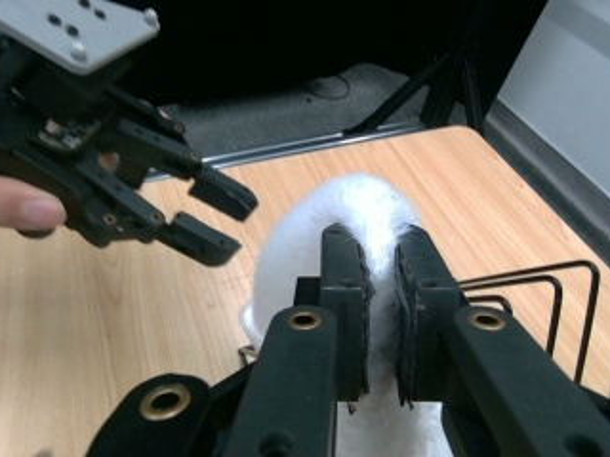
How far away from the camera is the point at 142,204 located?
214 millimetres

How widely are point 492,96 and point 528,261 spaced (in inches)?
44.23

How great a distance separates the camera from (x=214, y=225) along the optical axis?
1.384ft

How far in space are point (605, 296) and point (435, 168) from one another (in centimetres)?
22.7

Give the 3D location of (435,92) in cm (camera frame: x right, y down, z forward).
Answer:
(46.9, -48.8, 144.8)

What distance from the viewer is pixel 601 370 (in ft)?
1.115

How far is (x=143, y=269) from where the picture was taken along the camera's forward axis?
0.382m

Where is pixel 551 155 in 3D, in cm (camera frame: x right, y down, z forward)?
(90.3, -26.9, 144.3)

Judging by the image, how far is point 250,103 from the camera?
1.582 meters

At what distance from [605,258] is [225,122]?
1.329 meters

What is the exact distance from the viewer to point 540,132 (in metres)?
1.470

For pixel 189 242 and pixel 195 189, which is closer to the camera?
pixel 189 242

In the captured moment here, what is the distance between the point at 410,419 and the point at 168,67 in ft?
4.769

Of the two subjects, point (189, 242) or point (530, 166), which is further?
point (530, 166)

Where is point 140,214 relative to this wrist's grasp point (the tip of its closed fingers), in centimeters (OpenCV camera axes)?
(-9.8, -1.3, 9.9)

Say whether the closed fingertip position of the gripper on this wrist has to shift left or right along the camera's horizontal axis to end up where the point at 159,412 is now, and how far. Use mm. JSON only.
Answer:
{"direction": "left", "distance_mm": 36}

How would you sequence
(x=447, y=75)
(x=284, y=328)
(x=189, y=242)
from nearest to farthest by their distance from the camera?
1. (x=284, y=328)
2. (x=189, y=242)
3. (x=447, y=75)

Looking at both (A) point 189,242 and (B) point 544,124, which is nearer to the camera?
(A) point 189,242

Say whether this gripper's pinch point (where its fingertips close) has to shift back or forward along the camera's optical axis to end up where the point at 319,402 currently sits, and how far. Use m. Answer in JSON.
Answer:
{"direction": "back", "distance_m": 0.059}

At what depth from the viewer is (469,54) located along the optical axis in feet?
4.325

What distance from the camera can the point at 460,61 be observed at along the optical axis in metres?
1.331

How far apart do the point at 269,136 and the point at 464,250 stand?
1150 millimetres

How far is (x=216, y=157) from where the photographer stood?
138.4 cm

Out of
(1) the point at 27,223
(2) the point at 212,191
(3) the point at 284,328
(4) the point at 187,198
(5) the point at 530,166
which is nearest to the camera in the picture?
(3) the point at 284,328

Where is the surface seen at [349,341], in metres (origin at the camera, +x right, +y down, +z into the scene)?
(0.009, 0.022, 0.079)

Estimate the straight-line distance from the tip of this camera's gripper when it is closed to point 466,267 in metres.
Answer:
0.327

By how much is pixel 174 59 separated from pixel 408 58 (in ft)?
2.820
